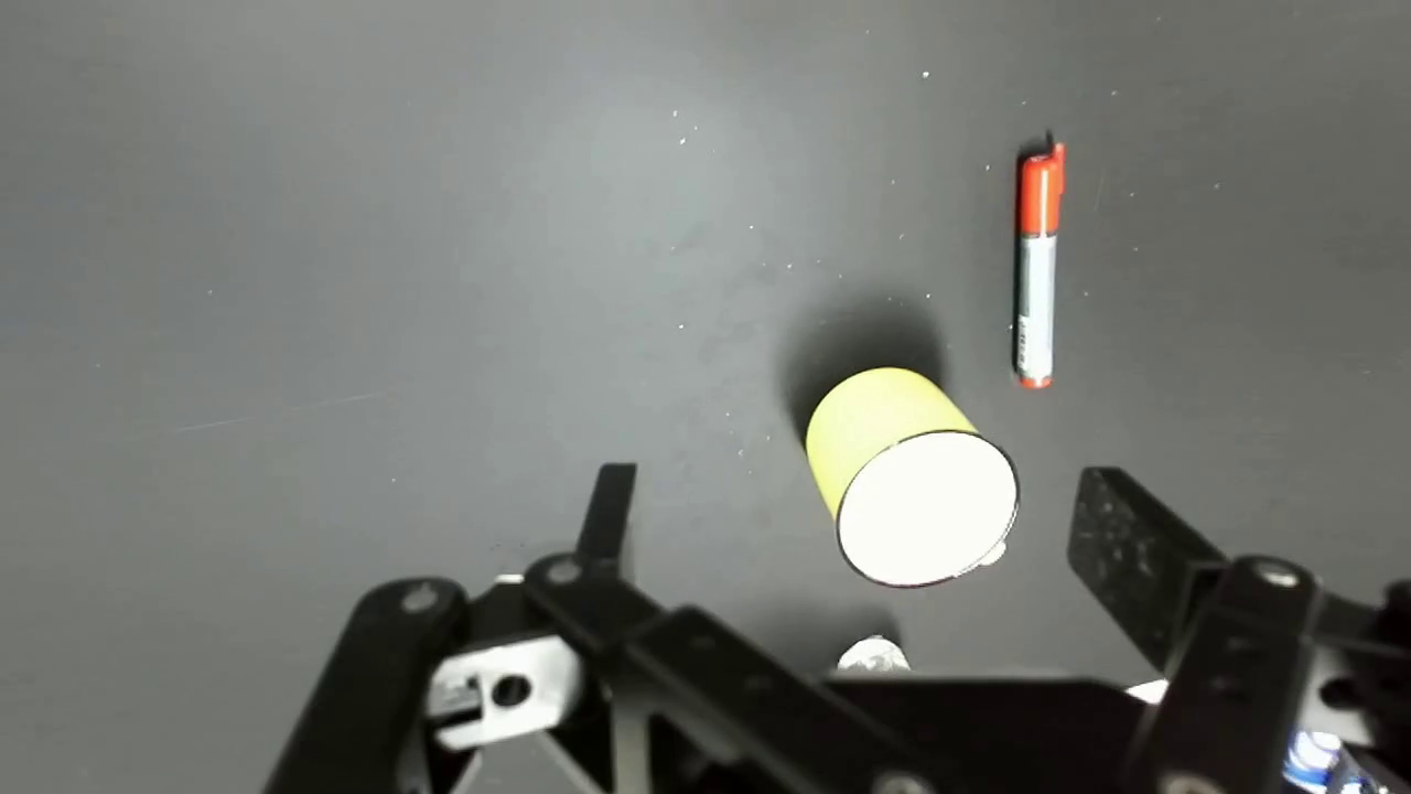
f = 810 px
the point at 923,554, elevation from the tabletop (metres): 0.086
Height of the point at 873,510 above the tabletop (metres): 0.086
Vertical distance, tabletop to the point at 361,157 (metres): 0.000
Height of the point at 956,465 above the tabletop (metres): 0.086
